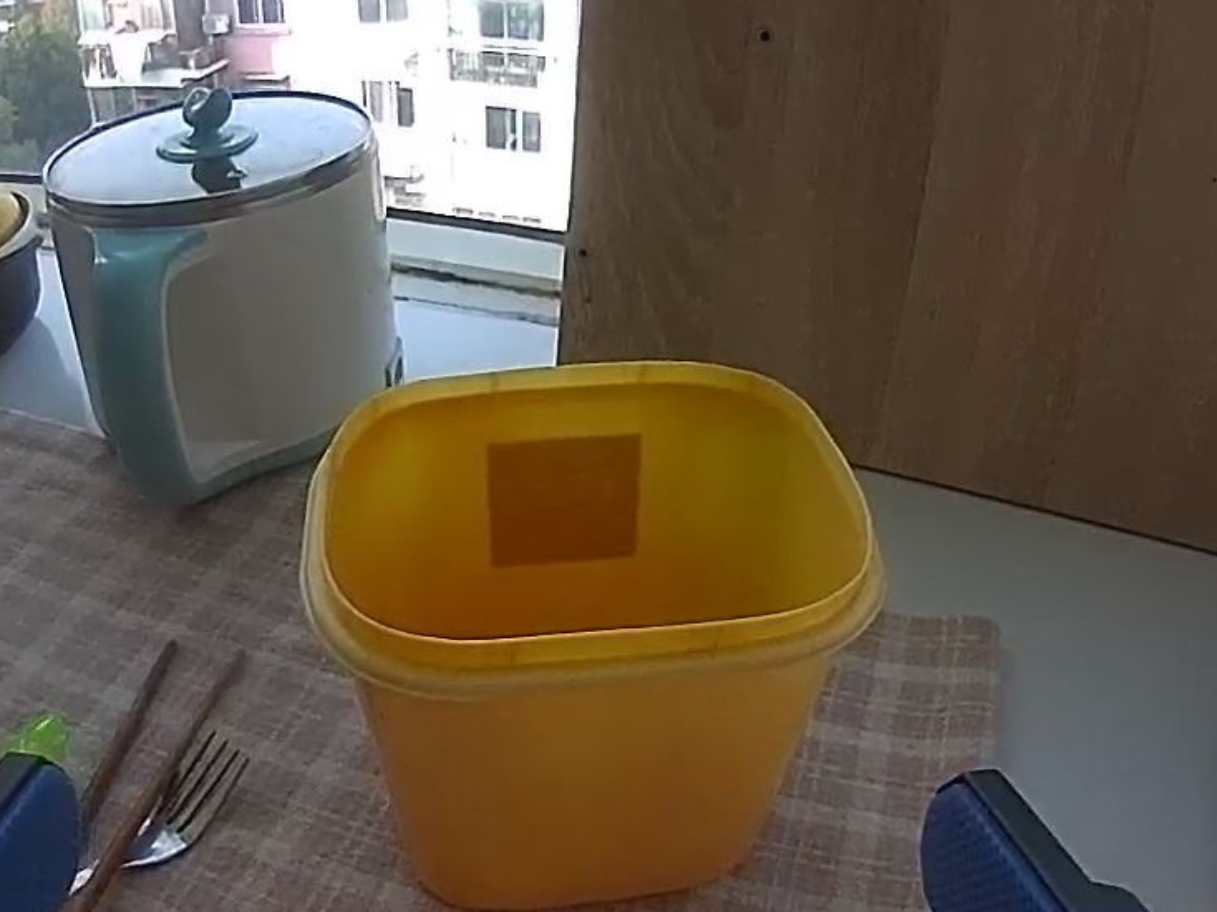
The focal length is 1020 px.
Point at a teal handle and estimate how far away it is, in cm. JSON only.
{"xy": [138, 410], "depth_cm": 41.3}
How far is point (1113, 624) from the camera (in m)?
0.409
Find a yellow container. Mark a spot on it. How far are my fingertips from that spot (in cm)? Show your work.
Where the fingertips would meet: at (503, 748), depth ≈ 12.9 cm
Yellow container: at (589, 597), depth ≈ 35.7 cm
Forward = object depth − fingertip depth = 35.7 − 12.9 = 22.8 cm
Right of the fingertips ≈ 3.2 cm
Down from the fingertips ≈ 1.0 cm
Total distance = √(forward² + right² + down²) = √(22.8² + 3.2² + 1.0²) = 23.0 cm
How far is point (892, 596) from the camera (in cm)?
43.2
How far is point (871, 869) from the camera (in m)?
0.318
